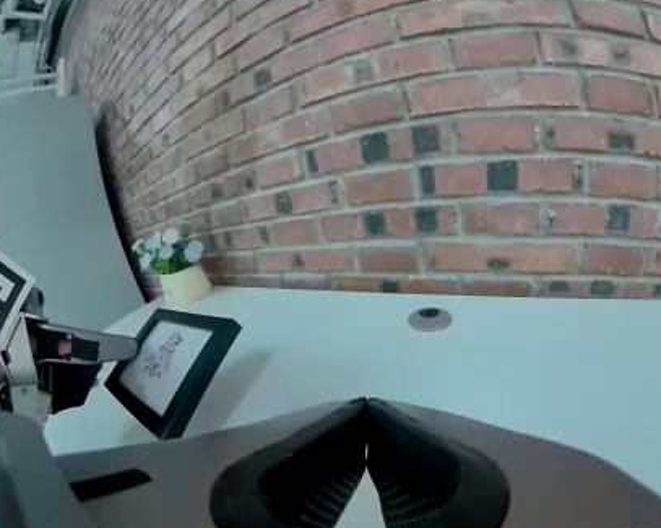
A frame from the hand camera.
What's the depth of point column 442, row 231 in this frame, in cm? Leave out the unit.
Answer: 33.8
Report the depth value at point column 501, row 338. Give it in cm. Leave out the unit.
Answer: 22.8
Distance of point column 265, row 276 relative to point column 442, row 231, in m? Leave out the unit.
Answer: 0.390
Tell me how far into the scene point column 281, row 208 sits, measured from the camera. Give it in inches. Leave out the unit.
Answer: 18.4
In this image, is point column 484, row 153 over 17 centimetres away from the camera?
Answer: Yes
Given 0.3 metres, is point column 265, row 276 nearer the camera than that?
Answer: No
